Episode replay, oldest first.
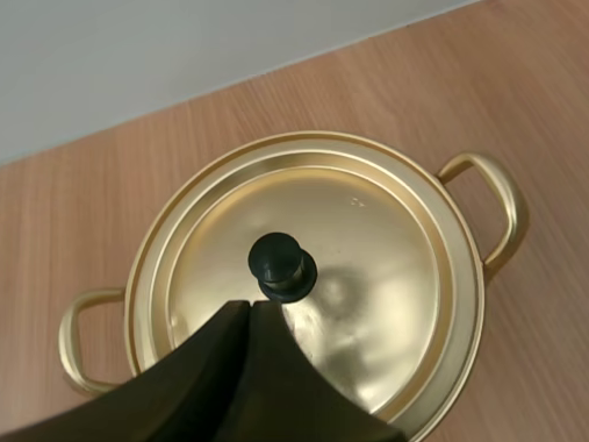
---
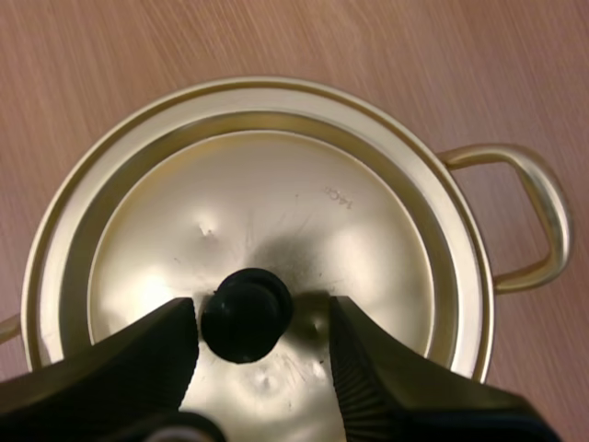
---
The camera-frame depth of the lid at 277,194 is 13.7 centimetres.
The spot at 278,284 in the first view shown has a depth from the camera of 19.1 centimetres.
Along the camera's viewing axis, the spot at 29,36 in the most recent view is 20.6 centimetres out.
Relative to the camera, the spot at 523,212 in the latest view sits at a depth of 20.1 centimetres.
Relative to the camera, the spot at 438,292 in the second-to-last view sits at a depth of 20.0 centimetres.
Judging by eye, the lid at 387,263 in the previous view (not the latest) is 20.9 centimetres from the camera.
